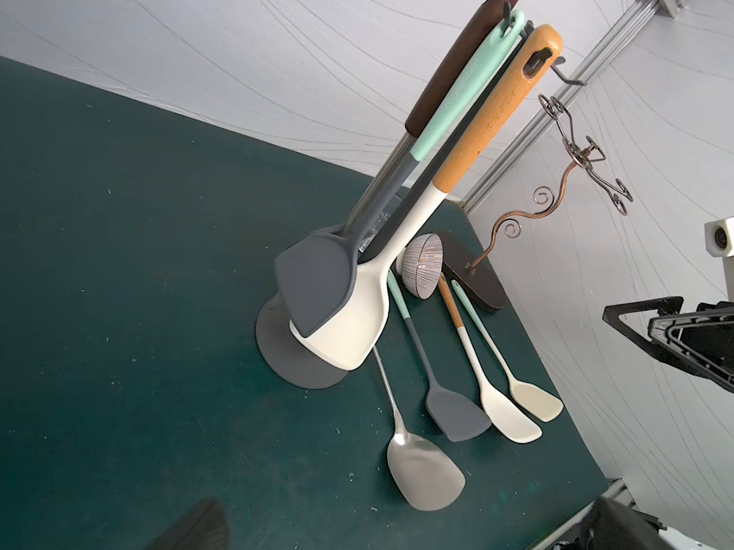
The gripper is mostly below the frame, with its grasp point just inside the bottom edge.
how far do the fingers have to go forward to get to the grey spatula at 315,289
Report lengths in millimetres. 286 millimetres
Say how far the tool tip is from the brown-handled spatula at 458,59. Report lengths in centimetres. 28.2 centimetres
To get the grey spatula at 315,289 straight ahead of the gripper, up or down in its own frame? down
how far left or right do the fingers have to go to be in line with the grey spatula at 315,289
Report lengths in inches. 3.7 inches left
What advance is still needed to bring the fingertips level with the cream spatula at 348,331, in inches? 10.9 inches
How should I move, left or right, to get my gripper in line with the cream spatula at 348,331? left
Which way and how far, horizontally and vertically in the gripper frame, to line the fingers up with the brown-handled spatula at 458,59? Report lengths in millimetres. 36 millimetres right, 114 millimetres up
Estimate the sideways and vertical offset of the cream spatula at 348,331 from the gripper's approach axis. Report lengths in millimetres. 62 millimetres left, 110 millimetres down
